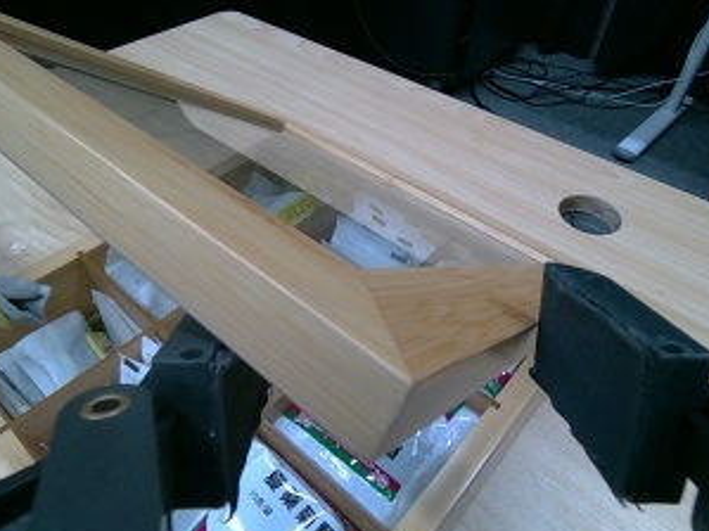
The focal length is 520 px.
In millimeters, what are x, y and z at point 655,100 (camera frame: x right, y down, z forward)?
(1128, -617, 1903)

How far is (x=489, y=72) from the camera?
2038mm

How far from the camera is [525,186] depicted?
44.0cm

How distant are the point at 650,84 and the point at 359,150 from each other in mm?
1965

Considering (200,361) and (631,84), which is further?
(631,84)

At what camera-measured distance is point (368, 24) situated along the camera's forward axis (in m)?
1.73

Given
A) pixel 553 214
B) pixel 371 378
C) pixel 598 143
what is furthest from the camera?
pixel 598 143

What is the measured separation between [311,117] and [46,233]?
25.5 centimetres

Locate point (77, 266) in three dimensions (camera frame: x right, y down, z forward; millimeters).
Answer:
(-144, 1, 268)

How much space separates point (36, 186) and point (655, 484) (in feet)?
1.55

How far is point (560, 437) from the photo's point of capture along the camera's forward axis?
28.1 centimetres

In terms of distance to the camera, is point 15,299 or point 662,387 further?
point 15,299

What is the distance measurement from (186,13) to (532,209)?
1.11 meters

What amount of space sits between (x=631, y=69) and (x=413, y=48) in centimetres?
102.5

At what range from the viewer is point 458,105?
20.99 inches

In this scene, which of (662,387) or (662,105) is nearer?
(662,387)

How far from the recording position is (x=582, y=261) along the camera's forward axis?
0.38 m

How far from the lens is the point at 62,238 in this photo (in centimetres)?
38.1

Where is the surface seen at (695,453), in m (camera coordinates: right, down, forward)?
(0.045, 0.025, 0.067)

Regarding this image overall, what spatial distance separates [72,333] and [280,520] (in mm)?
155

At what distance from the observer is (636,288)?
0.36m

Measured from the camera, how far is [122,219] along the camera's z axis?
0.08 m

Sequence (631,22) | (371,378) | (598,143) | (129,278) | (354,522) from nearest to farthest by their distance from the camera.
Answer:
(371,378) → (354,522) → (129,278) → (598,143) → (631,22)
